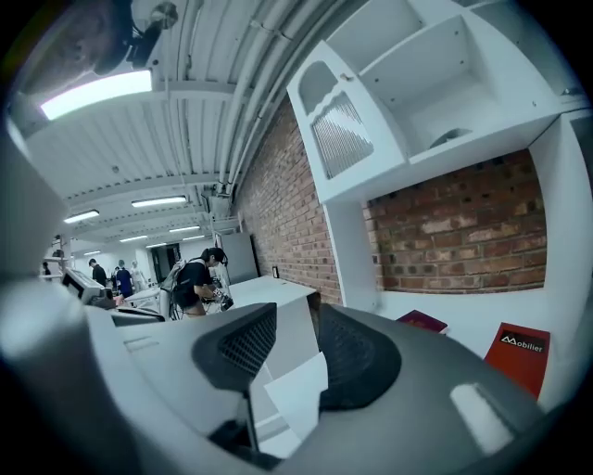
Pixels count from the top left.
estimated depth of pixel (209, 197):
3.00 m
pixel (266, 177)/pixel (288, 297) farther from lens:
Pixel (266, 177)
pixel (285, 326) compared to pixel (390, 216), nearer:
Pixel (390, 216)
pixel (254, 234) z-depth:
2.37 m
